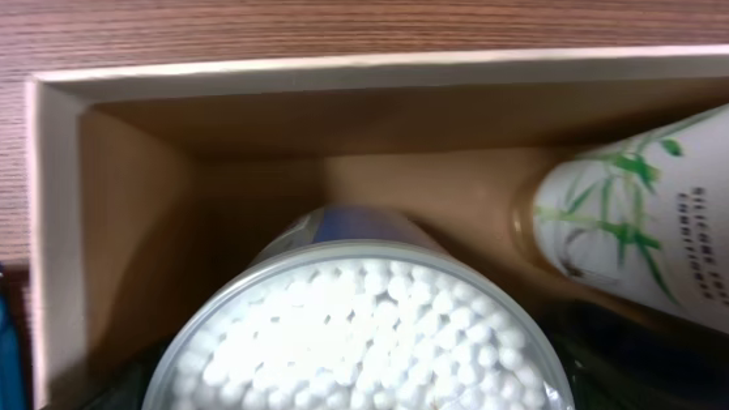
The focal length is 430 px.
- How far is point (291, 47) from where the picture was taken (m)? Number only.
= 0.18
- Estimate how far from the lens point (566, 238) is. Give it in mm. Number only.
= 137
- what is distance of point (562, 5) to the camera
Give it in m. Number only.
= 0.19
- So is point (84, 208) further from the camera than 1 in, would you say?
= Yes
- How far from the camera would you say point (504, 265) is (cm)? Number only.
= 18
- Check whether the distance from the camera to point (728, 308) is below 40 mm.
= No
